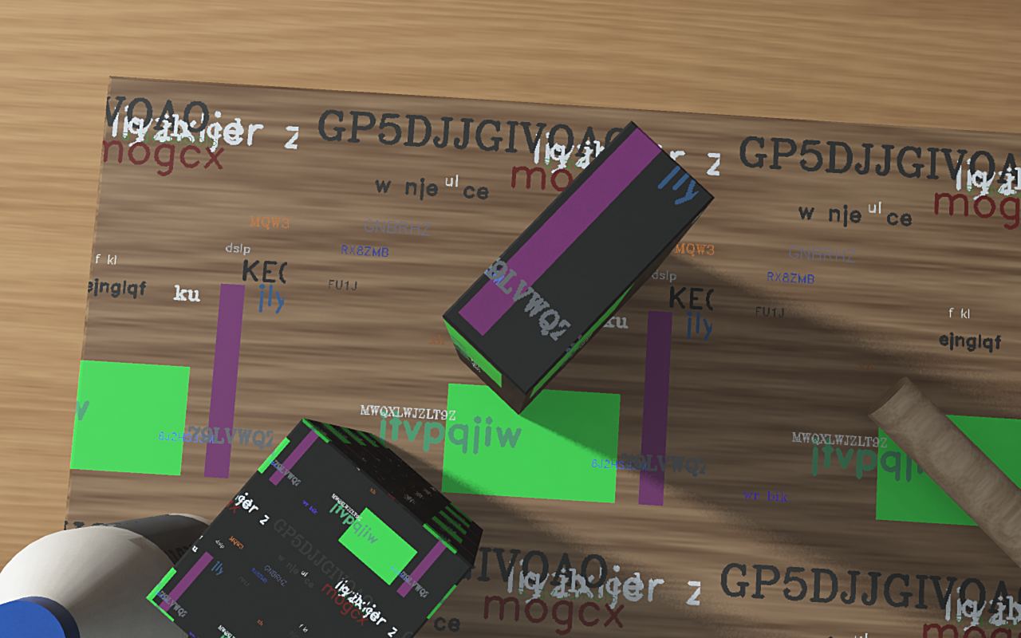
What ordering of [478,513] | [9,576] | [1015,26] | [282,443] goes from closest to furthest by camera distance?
[282,443], [9,576], [478,513], [1015,26]

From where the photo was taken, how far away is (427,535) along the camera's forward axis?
0.38m

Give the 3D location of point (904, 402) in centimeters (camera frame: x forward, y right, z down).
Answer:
(56.8, 17.4, 3.7)

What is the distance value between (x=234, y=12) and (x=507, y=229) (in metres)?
0.80

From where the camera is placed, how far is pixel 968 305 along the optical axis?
59.8 cm

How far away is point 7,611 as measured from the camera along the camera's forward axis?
391 mm

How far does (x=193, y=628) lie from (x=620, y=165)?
0.20m

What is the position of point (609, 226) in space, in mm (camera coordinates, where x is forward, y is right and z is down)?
(421, 32, -30)

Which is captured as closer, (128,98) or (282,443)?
(282,443)

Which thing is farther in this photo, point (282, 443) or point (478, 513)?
point (478, 513)

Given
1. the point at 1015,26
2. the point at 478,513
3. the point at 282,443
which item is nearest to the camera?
the point at 282,443

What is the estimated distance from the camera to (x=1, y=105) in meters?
1.29

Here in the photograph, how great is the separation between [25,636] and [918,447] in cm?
37.4

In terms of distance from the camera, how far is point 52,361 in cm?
126.2

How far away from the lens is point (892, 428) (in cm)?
57.2

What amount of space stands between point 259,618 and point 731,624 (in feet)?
0.89

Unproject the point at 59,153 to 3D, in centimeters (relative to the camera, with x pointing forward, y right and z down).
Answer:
(128.5, -44.9, -16.5)

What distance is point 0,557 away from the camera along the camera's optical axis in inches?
48.84

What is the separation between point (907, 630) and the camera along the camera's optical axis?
58.2cm

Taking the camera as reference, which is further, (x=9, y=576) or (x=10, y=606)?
(x=9, y=576)

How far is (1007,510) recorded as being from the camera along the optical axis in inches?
22.16

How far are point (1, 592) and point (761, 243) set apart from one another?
1.168 ft
